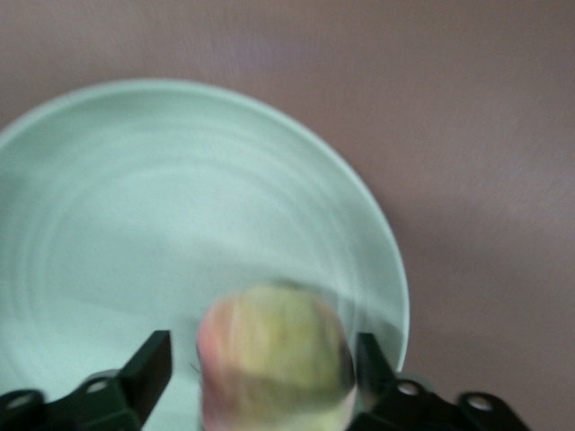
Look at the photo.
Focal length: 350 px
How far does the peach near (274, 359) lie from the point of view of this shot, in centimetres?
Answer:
13 centimetres
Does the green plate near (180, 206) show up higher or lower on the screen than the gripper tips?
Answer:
higher
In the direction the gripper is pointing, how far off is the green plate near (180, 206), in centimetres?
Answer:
2 centimetres
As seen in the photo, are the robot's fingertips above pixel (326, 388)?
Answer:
yes
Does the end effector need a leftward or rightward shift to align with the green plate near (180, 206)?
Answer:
left
